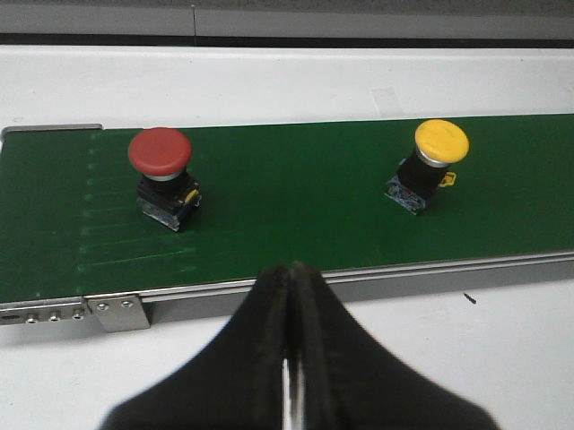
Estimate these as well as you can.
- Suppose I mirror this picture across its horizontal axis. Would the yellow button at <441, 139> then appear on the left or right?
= right
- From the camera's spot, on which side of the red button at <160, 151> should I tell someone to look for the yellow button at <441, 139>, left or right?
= right
